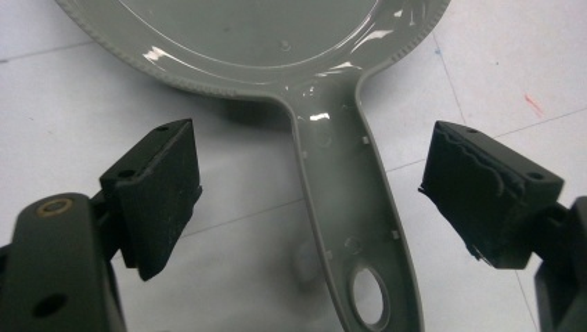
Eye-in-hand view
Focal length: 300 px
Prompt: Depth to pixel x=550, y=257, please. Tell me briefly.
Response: The distance from the camera to pixel x=550, y=257 is 7 cm.

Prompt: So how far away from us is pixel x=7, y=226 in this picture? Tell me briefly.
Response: Pixel x=7, y=226 lies at roughly 12 cm from the camera.

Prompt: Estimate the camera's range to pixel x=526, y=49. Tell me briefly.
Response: By my estimate, pixel x=526, y=49 is 16 cm from the camera.

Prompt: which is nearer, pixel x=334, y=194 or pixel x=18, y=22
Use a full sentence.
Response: Weighing pixel x=334, y=194 against pixel x=18, y=22 for camera distance, the nearer is pixel x=334, y=194.

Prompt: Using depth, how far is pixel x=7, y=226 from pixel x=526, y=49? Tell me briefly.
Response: Between pixel x=7, y=226 and pixel x=526, y=49, the distance is 25 cm.

